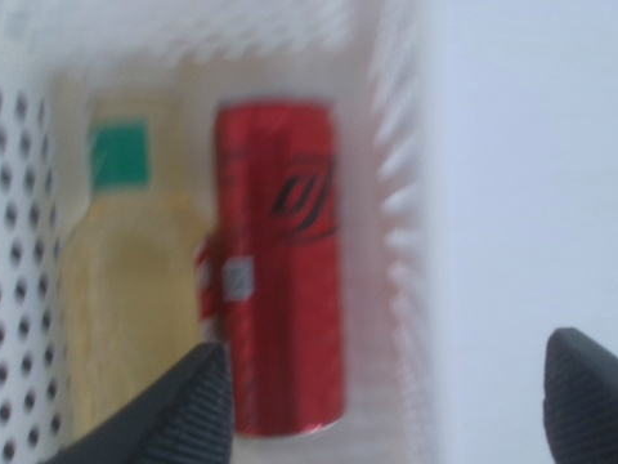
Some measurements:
### What lateral correction lines the TCP up with the red can seen at column 281, row 264? Tell me briefly.
Looks like 4.2 cm to the left.

### From the jaws, how far left or right is the yellow tea bottle seen at column 124, row 277? Tell me briefly.
10.1 cm to the left, approximately.

### How far forward is the yellow tea bottle seen at column 124, row 277, measured from the fingertips along where the gripper points? Tell me briefly.
10.4 cm.

